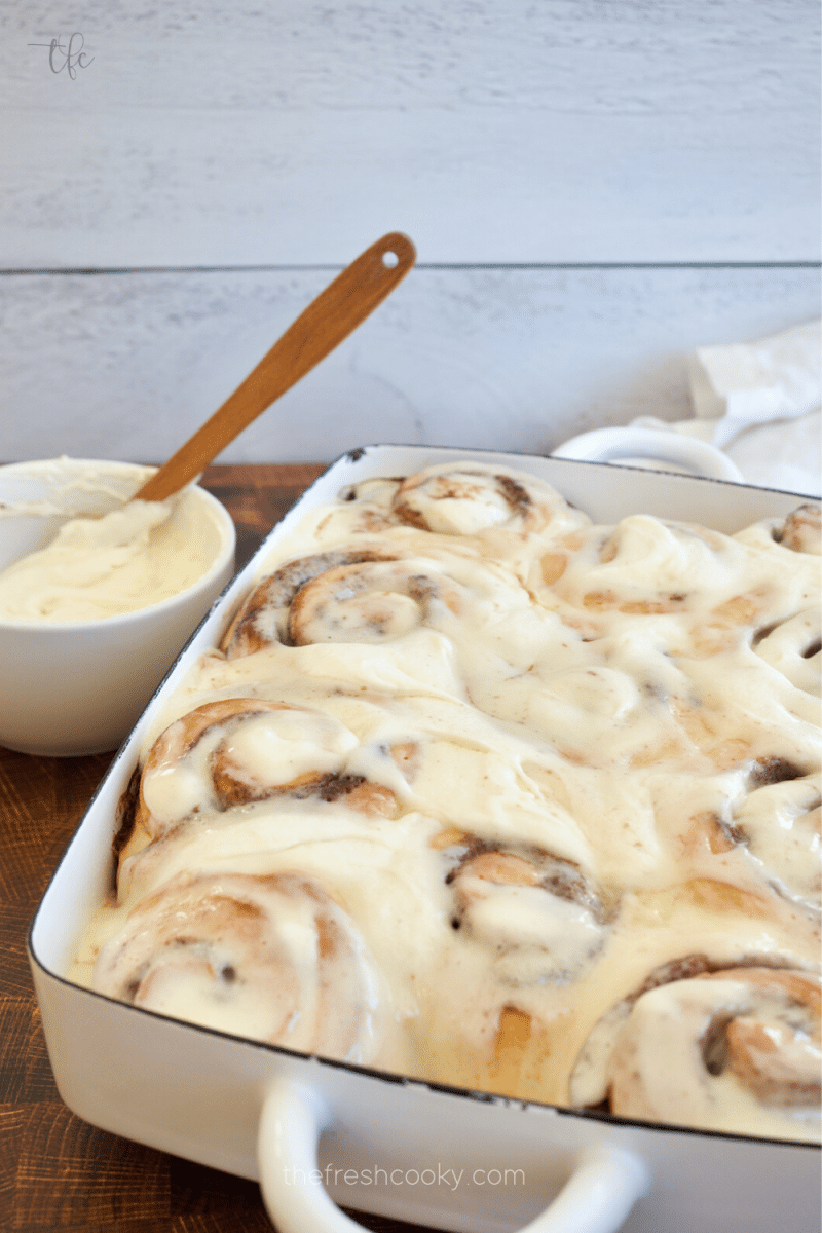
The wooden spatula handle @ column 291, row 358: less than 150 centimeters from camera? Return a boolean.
true
